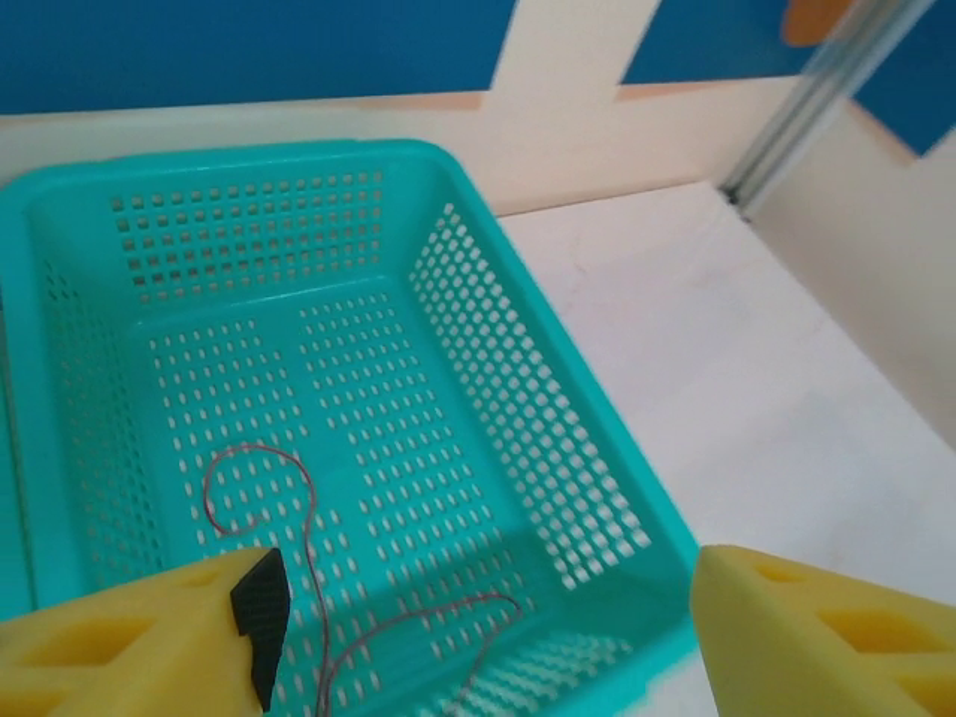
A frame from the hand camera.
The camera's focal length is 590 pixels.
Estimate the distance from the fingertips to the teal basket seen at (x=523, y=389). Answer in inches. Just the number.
10.5
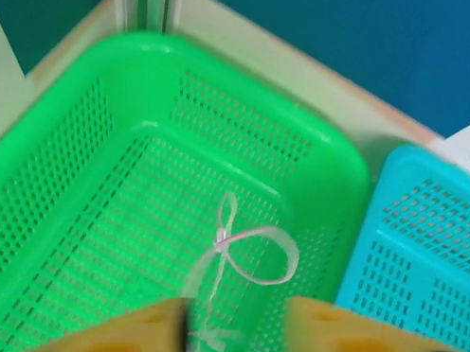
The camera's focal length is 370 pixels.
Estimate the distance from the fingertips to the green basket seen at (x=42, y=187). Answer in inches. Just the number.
9.3
